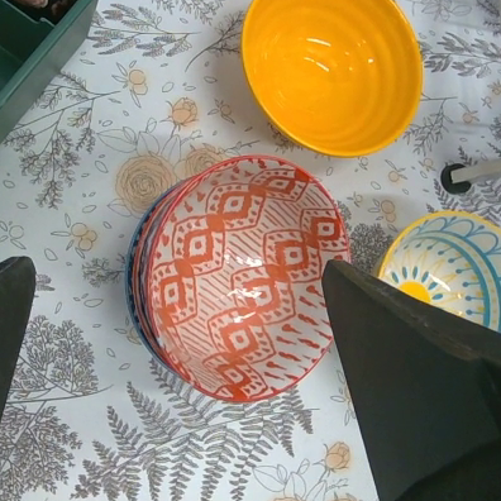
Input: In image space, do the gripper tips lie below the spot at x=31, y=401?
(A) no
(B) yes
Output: A
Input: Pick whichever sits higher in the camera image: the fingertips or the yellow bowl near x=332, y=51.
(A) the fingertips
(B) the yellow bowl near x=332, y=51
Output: B
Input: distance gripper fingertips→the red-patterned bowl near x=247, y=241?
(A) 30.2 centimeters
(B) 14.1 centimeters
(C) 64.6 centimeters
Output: B
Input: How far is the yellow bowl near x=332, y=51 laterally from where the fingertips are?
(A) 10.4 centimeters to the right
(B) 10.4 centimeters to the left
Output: A
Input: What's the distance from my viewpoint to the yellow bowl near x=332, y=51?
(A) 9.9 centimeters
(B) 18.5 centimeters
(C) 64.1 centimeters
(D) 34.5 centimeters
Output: D
